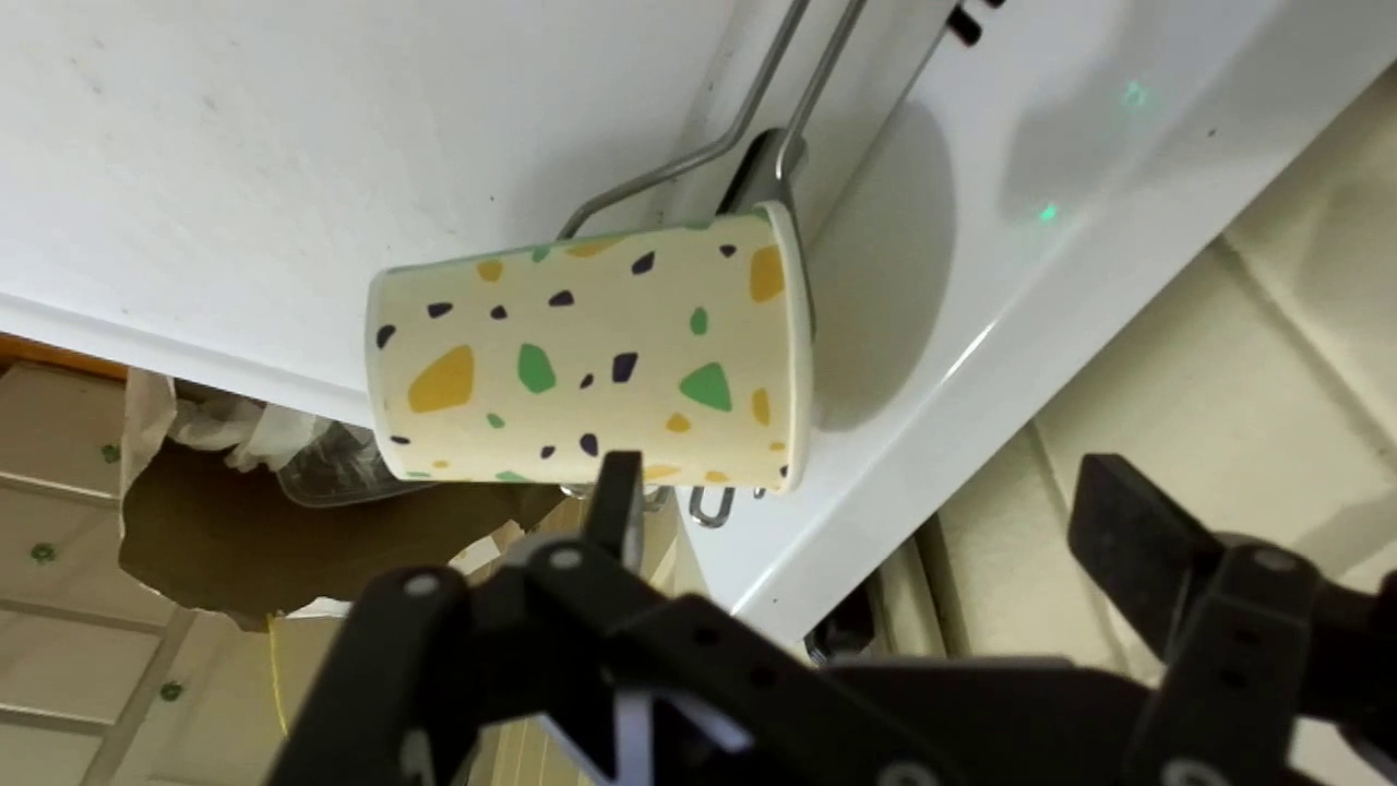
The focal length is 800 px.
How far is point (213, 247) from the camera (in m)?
0.264
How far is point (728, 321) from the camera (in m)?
0.199
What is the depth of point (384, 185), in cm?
24.9
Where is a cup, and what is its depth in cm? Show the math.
Position in the image: (570, 350)
Edges: (366, 360), (810, 345)
Size in pixels = sqrt((810 - 366)**2 + (360 - 345)**2) = 444 px
Real size ~ 11.1 cm
Distance from the camera = focal length * real size / size in pixels = 800 * 11.1 / 444 = 20.0 cm
